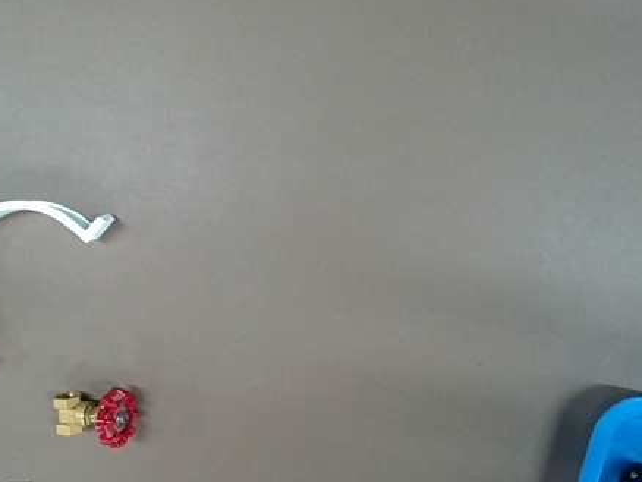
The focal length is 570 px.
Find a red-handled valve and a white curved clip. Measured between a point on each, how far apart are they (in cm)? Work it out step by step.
Red-handled valve: pixel (115, 419), depth: about 47.9 cm
White curved clip: pixel (85, 229), depth: about 47.5 cm
Gap in the image plane: about 16.2 cm
Depth gap = 47.9 - 47.5 = 0.4 cm
Straight-line distance = sqrt(gap in the image plane^2 + depth gap^2) = sqrt(16.2^2 + 0.4^2) = 16.2 cm
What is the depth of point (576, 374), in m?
0.465
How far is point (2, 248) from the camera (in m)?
0.510
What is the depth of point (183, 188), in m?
0.482
